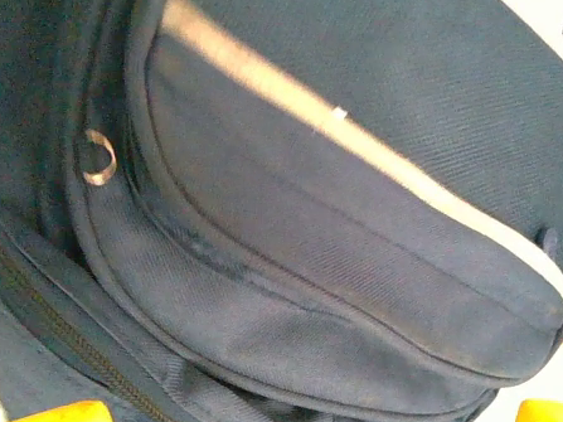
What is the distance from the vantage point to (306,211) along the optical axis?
0.156m

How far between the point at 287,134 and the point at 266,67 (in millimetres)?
20

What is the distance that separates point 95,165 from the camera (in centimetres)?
14.2

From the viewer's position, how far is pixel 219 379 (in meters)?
0.162

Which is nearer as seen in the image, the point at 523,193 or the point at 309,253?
the point at 309,253

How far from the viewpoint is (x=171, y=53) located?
13.5 cm

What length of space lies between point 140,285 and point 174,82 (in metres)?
0.059

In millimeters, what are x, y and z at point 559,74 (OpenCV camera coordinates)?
(129, -63, 227)

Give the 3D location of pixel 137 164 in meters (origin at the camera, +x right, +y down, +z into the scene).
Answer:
(-0.040, -0.013, 0.141)

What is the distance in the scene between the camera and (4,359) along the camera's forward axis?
169mm

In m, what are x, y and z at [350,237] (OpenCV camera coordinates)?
(0.023, 0.009, 0.164)

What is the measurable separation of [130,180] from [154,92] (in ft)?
0.086

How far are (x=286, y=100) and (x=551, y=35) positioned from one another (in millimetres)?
190

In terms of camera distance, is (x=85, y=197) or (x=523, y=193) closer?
(x=85, y=197)

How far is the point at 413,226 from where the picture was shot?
0.174m

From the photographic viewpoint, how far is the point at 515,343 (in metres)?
0.213

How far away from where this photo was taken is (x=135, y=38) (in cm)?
13.1

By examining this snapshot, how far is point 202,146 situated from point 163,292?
0.045m

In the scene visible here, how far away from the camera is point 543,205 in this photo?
22.2cm

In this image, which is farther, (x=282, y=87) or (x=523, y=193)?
(x=523, y=193)

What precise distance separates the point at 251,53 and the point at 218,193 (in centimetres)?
4.1
